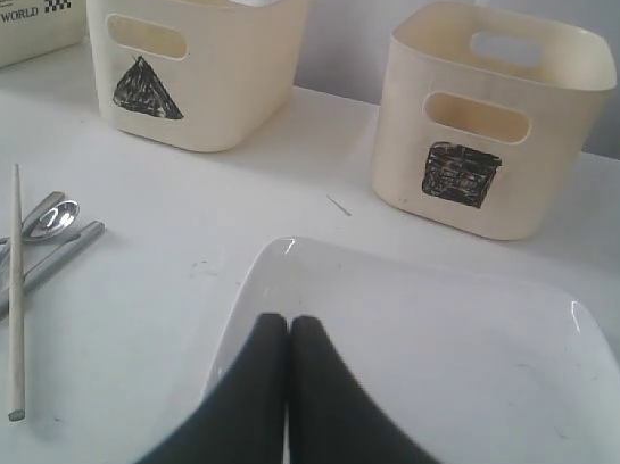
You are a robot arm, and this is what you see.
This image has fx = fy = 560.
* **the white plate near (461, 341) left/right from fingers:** 11.8 centimetres right
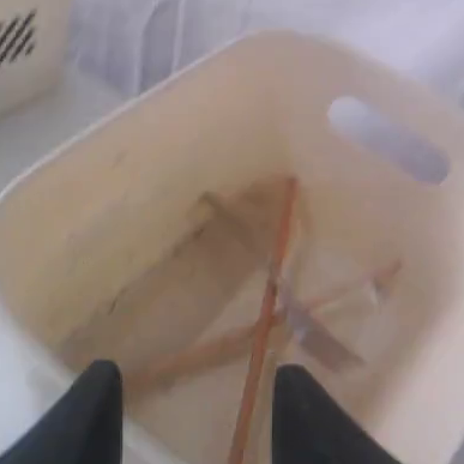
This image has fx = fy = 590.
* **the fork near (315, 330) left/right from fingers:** 8.1 centimetres right
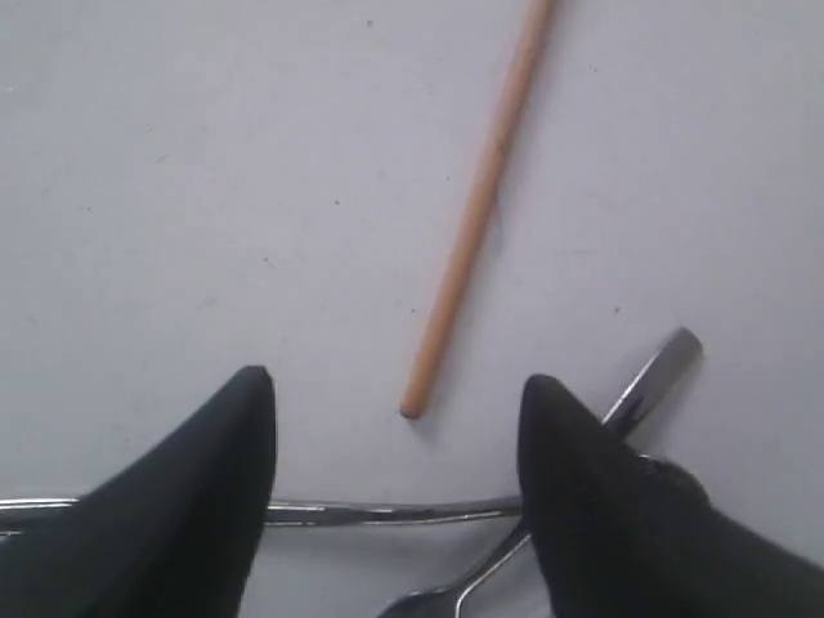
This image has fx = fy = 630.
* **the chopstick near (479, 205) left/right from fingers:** 2.2 centimetres right
